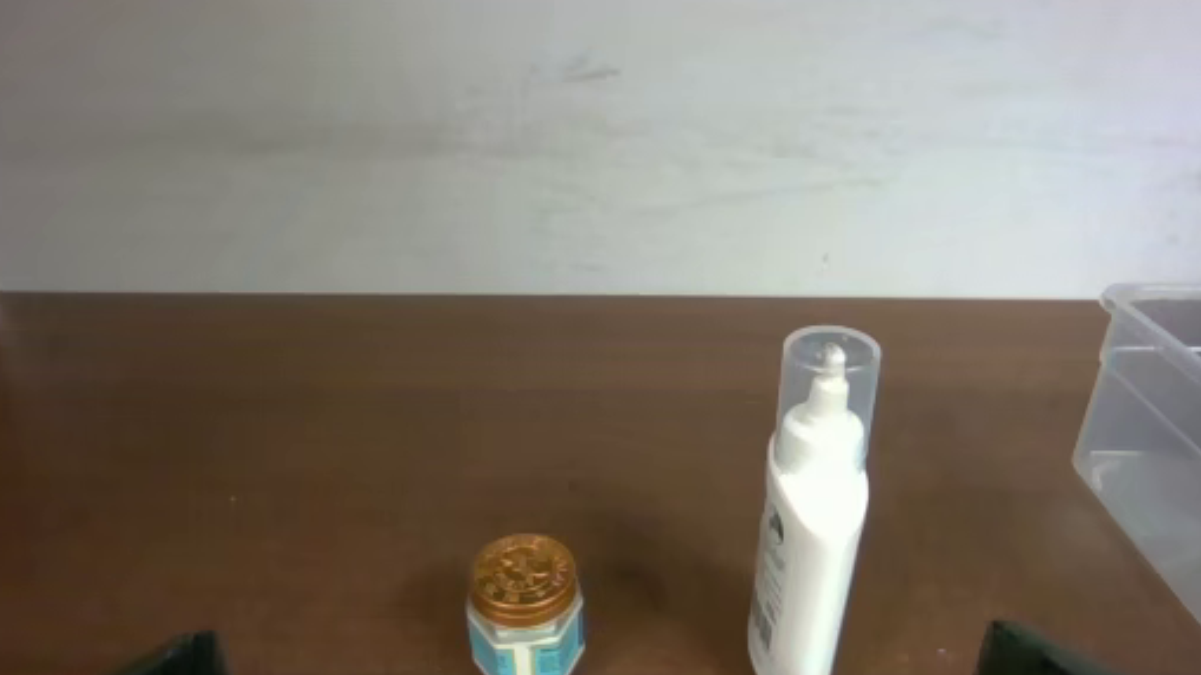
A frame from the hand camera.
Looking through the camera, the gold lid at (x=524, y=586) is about 274 millimetres away.
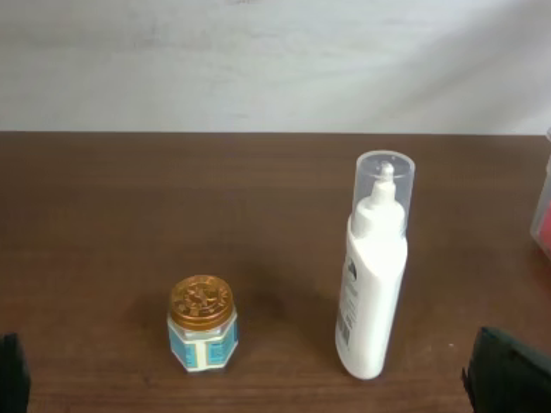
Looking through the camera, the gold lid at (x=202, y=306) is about 273 millimetres away.
